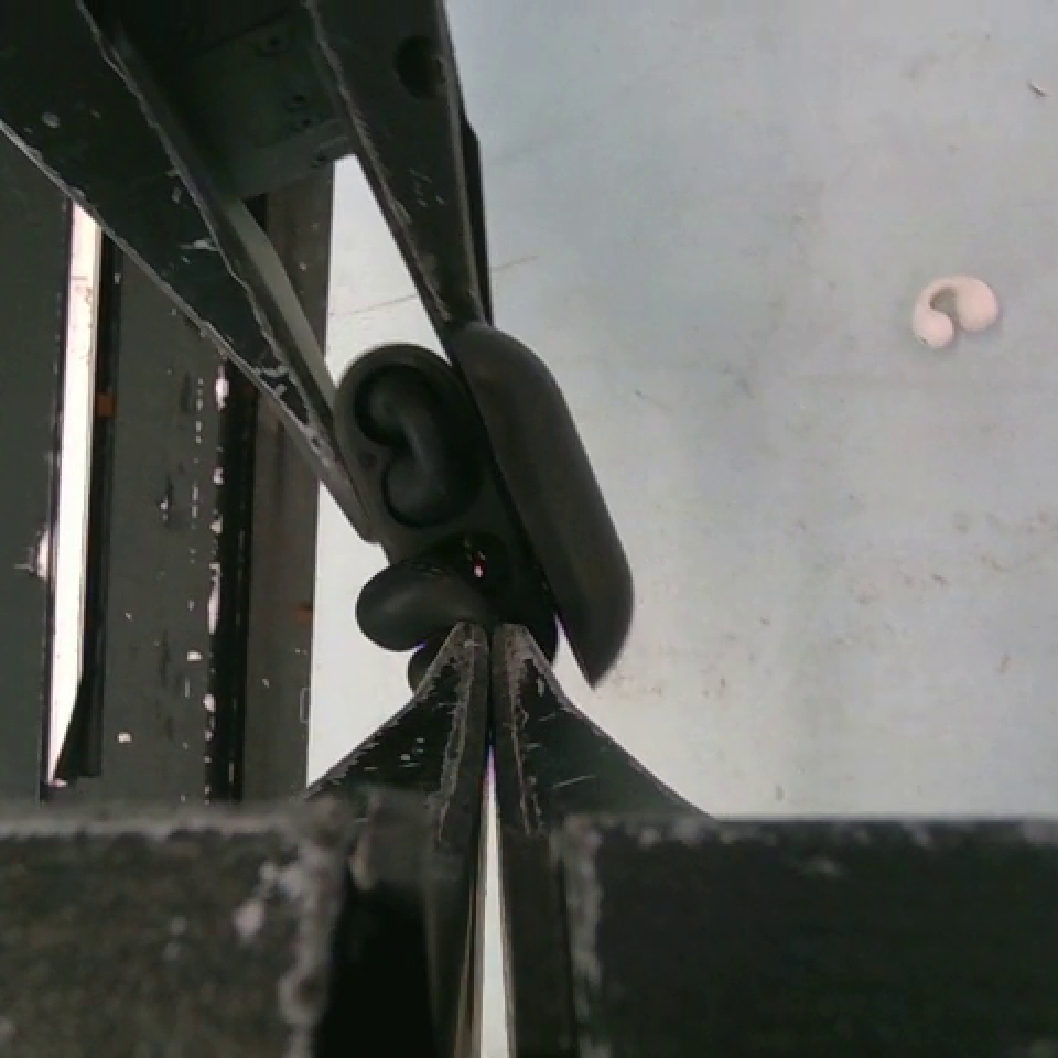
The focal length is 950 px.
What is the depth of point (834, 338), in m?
0.33
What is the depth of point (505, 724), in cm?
10.2
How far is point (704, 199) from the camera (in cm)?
33.4
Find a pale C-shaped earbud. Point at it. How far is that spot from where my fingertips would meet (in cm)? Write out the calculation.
Where the fingertips would meet: pixel (488, 644), depth ≈ 14.9 cm
Pale C-shaped earbud: pixel (975, 303), depth ≈ 32.0 cm
Forward = object depth − fingertip depth = 32.0 − 14.9 = 17.1 cm
Right of the fingertips ≈ 16.4 cm
Down from the fingertips ≈ -9.5 cm
Distance = √(forward² + right² + down²) = √(17.1² + 16.4² + (-9.5)²) = 25.5 cm
